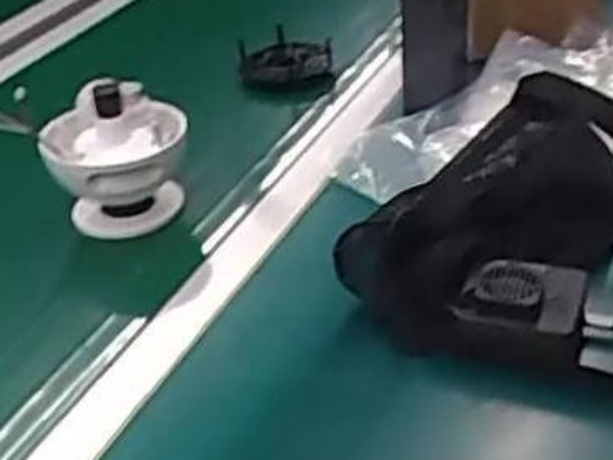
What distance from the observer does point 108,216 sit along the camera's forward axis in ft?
2.62

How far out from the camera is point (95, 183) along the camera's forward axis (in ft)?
2.48

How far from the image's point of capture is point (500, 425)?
2.015 ft

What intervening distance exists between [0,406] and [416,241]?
0.59 meters

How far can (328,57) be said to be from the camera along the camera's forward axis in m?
1.09

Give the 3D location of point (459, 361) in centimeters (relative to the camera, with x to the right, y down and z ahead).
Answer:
(9.8, 8.5, 63.3)

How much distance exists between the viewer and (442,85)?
109.6cm

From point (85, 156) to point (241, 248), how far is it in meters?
0.14

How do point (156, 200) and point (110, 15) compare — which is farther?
point (110, 15)

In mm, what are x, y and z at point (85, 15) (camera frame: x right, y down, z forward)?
(-279, -271, 1250)

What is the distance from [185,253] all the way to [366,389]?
0.883 feet

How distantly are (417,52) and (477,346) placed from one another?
0.50 meters

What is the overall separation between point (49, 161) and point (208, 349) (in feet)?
0.63

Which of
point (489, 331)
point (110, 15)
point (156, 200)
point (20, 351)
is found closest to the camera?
point (489, 331)

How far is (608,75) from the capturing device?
95.0cm

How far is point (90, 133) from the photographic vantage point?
767 mm

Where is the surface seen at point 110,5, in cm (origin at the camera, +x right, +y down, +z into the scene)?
(-25.3, -29.0, 127.7)

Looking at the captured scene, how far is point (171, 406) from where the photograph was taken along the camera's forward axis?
2.092 ft

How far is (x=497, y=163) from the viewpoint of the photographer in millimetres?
731

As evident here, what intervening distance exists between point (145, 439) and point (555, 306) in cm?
27.2

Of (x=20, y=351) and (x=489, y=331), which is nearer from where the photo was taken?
(x=489, y=331)

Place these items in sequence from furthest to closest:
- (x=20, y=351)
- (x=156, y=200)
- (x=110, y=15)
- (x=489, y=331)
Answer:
(x=110, y=15)
(x=20, y=351)
(x=156, y=200)
(x=489, y=331)

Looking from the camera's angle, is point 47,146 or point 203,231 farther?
point 203,231
